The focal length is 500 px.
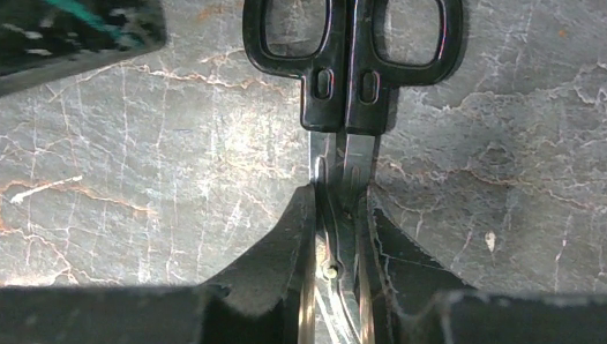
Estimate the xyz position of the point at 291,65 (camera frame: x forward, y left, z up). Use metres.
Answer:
(0.144, 0.003, 0.031)

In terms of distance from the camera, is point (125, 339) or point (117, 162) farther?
point (117, 162)

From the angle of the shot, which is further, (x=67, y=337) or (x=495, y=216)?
(x=495, y=216)

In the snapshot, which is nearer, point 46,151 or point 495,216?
point 495,216

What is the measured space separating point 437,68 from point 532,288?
70 millimetres

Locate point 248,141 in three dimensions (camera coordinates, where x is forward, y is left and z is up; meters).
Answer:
(0.161, 0.017, 0.010)

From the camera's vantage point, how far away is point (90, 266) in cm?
19.1

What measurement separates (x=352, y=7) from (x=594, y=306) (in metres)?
0.119

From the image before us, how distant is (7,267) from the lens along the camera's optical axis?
0.203m

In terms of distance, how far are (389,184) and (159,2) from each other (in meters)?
0.085

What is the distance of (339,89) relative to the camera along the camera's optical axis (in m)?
0.141

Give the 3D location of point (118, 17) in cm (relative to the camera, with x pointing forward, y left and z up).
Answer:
(8.8, 3.2, 2.7)

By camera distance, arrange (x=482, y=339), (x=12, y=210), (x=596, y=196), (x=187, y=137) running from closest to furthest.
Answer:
(x=482, y=339) < (x=596, y=196) < (x=187, y=137) < (x=12, y=210)

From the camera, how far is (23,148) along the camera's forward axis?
188 millimetres

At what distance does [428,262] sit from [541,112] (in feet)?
0.228

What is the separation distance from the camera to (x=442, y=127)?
0.141 meters

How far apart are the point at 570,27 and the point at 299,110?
0.262 feet

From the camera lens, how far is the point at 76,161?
0.182 m

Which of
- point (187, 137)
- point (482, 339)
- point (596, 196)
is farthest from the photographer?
point (187, 137)

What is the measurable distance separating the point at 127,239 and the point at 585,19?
16.2 cm

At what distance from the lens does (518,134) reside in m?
0.135

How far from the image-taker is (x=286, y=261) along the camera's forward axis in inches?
3.57

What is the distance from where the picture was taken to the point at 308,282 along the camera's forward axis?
0.080 meters
